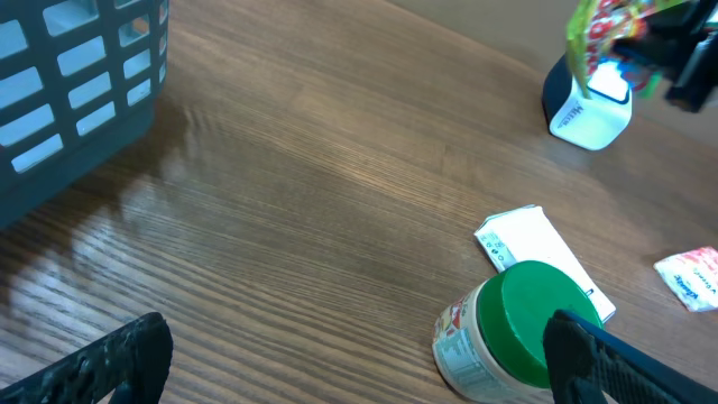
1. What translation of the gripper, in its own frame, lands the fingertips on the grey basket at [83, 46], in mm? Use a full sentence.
The hand-frame displacement from the fingertips to the grey basket at [83, 46] is 133 mm to the left, 63 mm up and 119 mm forward.
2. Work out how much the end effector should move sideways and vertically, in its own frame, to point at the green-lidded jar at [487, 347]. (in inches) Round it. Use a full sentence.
In the tool frame, pointing the fingers straight at the green-lidded jar at [487, 347] calls for a shift of 3 in to the right and 3 in down.
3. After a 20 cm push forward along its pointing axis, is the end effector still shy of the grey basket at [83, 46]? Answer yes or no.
No.
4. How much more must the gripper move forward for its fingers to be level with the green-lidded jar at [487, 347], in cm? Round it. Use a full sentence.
Along the tool axis, the green-lidded jar at [487, 347] sits beyond the tool tip by 7 cm.
